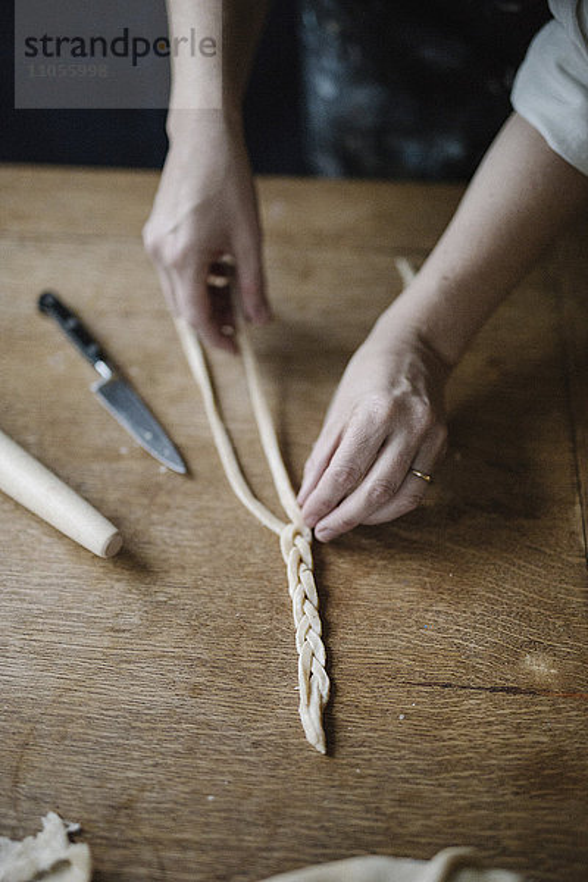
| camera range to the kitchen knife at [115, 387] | 32 in |
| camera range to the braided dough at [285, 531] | 29 in |
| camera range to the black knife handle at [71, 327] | 33 in |
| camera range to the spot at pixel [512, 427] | 32 in |
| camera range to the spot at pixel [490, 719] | 27 in |
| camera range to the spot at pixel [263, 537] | 29 in |
